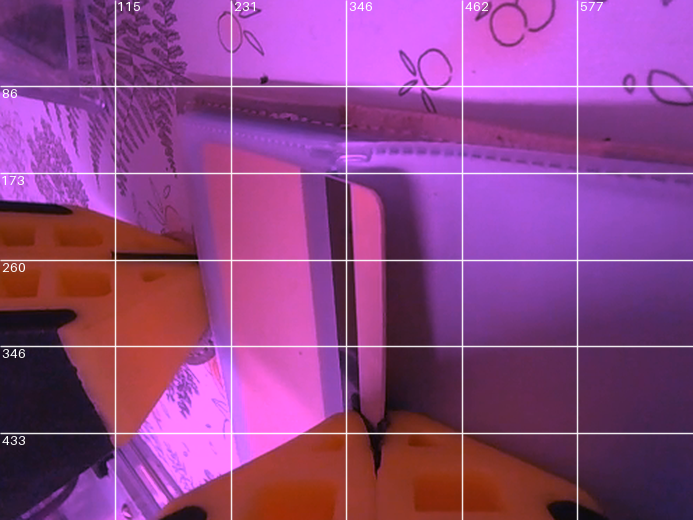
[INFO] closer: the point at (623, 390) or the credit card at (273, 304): the point at (623, 390)
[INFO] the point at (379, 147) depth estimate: 8cm
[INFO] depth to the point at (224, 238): 12cm
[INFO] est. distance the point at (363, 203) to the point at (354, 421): 4cm
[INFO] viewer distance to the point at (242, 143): 10cm
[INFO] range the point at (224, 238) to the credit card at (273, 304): 2cm
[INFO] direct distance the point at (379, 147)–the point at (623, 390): 4cm
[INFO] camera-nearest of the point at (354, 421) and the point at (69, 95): the point at (354, 421)
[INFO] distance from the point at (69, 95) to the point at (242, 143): 9cm
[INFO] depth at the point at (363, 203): 8cm
